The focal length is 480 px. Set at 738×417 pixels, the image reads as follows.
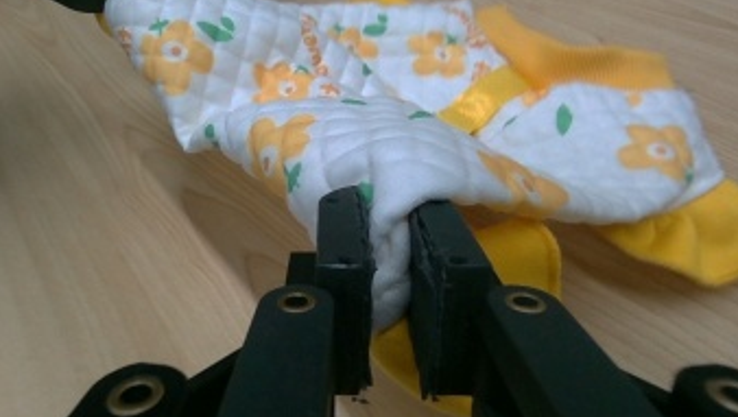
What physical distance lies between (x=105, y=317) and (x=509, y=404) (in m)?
0.180

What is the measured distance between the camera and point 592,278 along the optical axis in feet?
0.607

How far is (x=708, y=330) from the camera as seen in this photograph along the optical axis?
0.170 metres

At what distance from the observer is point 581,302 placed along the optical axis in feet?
0.589

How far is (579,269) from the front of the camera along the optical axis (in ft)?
0.615

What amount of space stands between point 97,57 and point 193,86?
19.5 centimetres

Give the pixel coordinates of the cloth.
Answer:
(424, 99)

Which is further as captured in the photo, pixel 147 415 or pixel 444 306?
pixel 444 306

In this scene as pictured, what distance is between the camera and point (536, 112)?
19.7cm

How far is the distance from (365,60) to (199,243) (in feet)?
0.384

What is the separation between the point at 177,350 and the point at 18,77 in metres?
0.258

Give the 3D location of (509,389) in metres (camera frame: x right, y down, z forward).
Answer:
(0.019, 0.024, 0.064)

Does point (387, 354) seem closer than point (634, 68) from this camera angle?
Yes

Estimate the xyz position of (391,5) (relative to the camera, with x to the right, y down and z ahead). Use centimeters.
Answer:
(1.2, -10.8, 24.9)

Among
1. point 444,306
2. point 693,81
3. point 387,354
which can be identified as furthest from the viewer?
point 693,81

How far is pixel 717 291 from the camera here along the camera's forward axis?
0.178m

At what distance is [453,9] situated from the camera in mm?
245

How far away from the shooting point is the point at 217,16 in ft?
0.599
